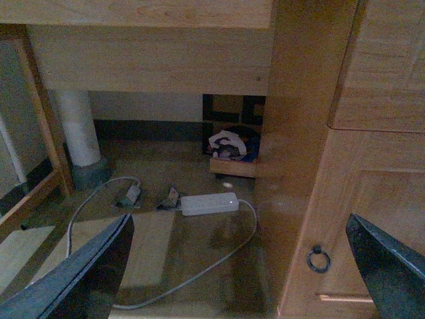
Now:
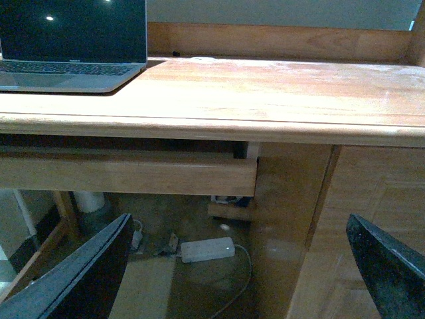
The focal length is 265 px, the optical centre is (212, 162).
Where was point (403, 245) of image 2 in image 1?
on the gripper
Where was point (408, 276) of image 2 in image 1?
on the gripper
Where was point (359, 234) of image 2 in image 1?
on the gripper
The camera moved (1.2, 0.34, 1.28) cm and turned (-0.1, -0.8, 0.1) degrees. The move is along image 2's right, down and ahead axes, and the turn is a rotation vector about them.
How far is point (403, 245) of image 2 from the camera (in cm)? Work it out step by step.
In image 1: it moves with the camera, so can't triangulate
Depth by eye ≈ 7.9 cm
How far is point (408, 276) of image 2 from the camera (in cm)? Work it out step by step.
In image 1: it moves with the camera, so can't triangulate
Depth by eye ≈ 7.2 cm
